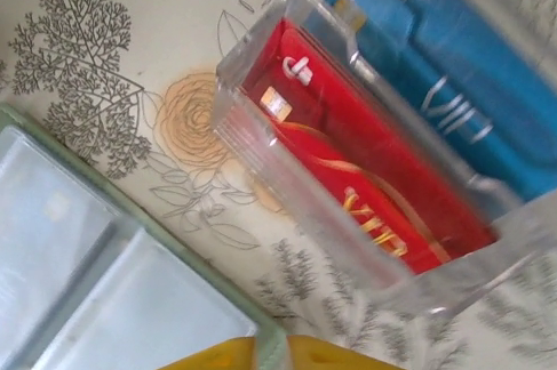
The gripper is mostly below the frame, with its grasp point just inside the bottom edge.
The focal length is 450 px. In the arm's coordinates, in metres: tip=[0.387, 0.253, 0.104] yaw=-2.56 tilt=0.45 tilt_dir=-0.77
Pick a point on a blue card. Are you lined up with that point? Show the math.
Blue card: pixel (458, 86)
Going straight down, the gripper lands at: (291, 275)
Gap right in the image ≈ 0.051 m
Gap up in the image ≈ 0.063 m
Image right, in the arm's axes = (cos(yaw), sin(yaw)) = (cos(-2.56), sin(-2.56)) = (-0.836, -0.549)
Image up, in the arm's axes = (-sin(yaw), cos(yaw)) = (0.549, -0.836)
Move = gap right × image right + gap up × image up = 0.051 × (-0.836, -0.549) + 0.063 × (0.549, -0.836) = (-0.008, -0.081) m
Goal = tip + move = (0.387, 0.253) + (-0.008, -0.081) = (0.379, 0.172) m
Distance to move = √((-0.008)² + (-0.081)²) = 0.081 m
Lined up (within 0.02 m)? 0.081 ≥ 0.02, so no
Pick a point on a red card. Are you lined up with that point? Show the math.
Red card: pixel (378, 200)
Going straight down, the gripper lands at: (291, 275)
Gap right in the image ≈ 0.030 m
Gap up in the image ≈ 0.032 m
Image right, in the arm's axes = (cos(yaw), sin(yaw)) = (cos(-2.56), sin(-2.56)) = (-0.836, -0.549)
Image up, in the arm's axes = (-sin(yaw), cos(yaw)) = (0.549, -0.836)
Move = gap right × image right + gap up × image up = 0.030 × (-0.836, -0.549) + 0.032 × (0.549, -0.836) = (-0.008, -0.043) m
Goal = tip + move = (0.387, 0.253) + (-0.008, -0.043) = (0.379, 0.210) m
Distance to move = √((-0.008)² + (-0.043)²) = 0.044 m
Lined up (within 0.02 m)? 0.044 ≥ 0.02, so no
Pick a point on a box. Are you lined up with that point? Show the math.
Box: pixel (263, 137)
Going straight down, the gripper lands at: (291, 275)
Gap right in the image ≈ -0.008 m
Gap up in the image ≈ 0.054 m
Image right, in the arm's axes = (cos(yaw), sin(yaw)) = (cos(-2.56), sin(-2.56)) = (-0.836, -0.549)
Image up, in the arm's axes = (-sin(yaw), cos(yaw)) = (0.549, -0.836)
Move = gap right × image right + gap up × image up = -0.008 × (-0.836, -0.549) + 0.054 × (0.549, -0.836) = (0.036, -0.041) m
Goal = tip + move = (0.387, 0.253) + (0.036, -0.041) = (0.423, 0.212) m
Distance to move = √(0.036² + (-0.041)²) = 0.055 m
Lined up (within 0.02 m)? 0.055 ≥ 0.02, so no
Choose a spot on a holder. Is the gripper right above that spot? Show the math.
Holder: pixel (69, 291)
Going straight down, the gripper lands at: (291, 275)
Gap right in the image ≈ -0.091 m
Gap up in the image ≈ -0.006 m
Image right, in the arm's axes = (cos(yaw), sin(yaw)) = (cos(-2.56), sin(-2.56)) = (-0.836, -0.549)
Image up, in the arm's axes = (-sin(yaw), cos(yaw)) = (0.549, -0.836)
Move = gap right × image right + gap up × image up = -0.091 × (-0.836, -0.549) + (-0.006) × (0.549, -0.836) = (0.073, 0.055) m
Goal = tip + move = (0.387, 0.253) + (0.073, 0.055) = (0.460, 0.308) m
Distance to move = √(0.073² + 0.055²) = 0.091 m
Lined up (within 0.02 m)? 0.091 ≥ 0.02, so no
